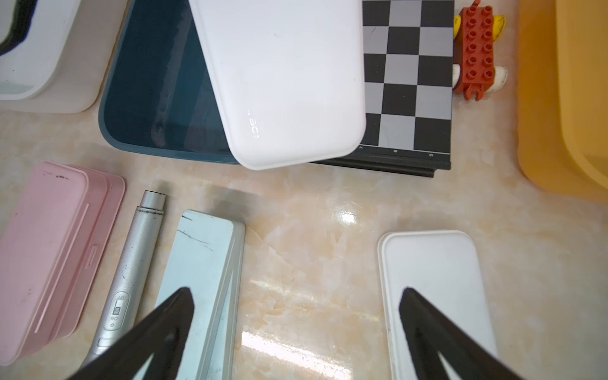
From the camera, the spot at (424, 222) is more distant than the spot at (153, 357) by 0.167 meters.
From the camera, the spot at (495, 59) is more distant than the spot at (450, 93) by 0.035 meters.
From the camera, the spot at (518, 25) is more distant than the spot at (503, 338) by 0.039 meters.
Straight-line distance, the spot at (424, 222) to the spot at (518, 25): 0.250 meters.
The spot at (153, 357) lies at a distance from the spot at (243, 330) of about 0.199 meters.
